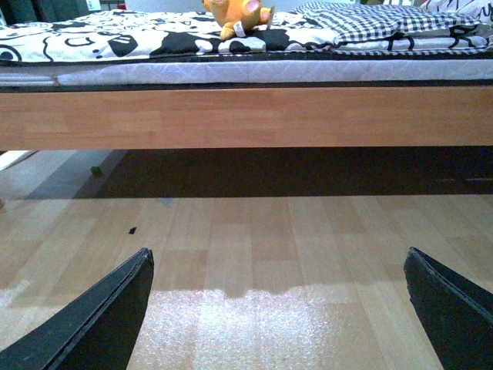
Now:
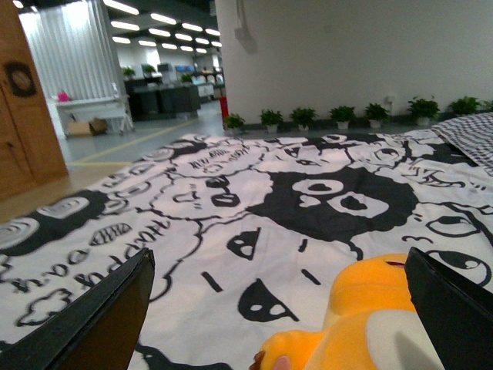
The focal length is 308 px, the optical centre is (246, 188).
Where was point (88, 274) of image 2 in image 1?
out of view
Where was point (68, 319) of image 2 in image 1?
on the gripper
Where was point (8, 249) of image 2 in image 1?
out of view
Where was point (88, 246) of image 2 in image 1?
out of view
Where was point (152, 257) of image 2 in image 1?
on the gripper
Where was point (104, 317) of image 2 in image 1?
on the gripper
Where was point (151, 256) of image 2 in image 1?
on the gripper
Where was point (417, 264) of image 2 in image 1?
on the gripper
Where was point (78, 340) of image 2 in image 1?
on the gripper
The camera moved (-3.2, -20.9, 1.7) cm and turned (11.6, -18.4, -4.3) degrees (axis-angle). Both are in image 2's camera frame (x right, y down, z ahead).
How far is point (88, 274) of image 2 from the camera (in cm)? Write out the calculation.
Same point in image 1: out of view, so can't triangulate
Depth by eye ≈ 49.3 cm
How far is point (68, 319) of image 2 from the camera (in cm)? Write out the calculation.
Same point in image 1: it moves with the camera, so can't triangulate
Depth by eye ≈ 6.9 cm
